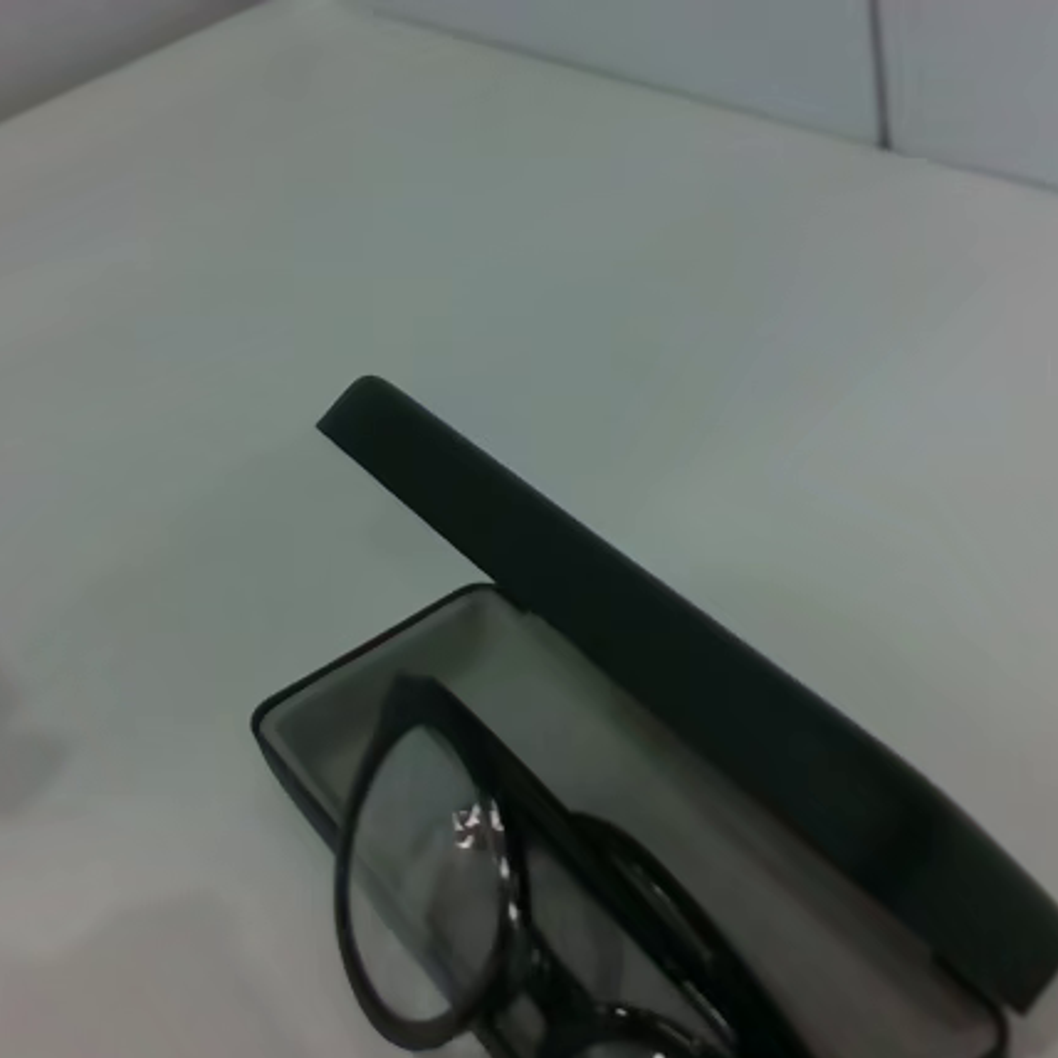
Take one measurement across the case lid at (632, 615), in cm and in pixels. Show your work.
Physical span: about 16.7 cm
Opposite edges: (356, 383), (1053, 970)
Span in pixels = sqrt((1053 - 356)^2 + (970 - 383)^2) = 911 px
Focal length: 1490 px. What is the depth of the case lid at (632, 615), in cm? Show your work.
Distance = focal length * physical span / span in pixels = 1490 * 16.7 / 911 = 27.3 cm
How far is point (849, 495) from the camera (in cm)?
38.1
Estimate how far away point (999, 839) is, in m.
0.295
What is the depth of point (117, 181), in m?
0.655
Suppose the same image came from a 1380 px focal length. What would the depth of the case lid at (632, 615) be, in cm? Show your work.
Distance = focal length * physical span / span in pixels = 1380 * 16.7 / 911 = 25.3 cm
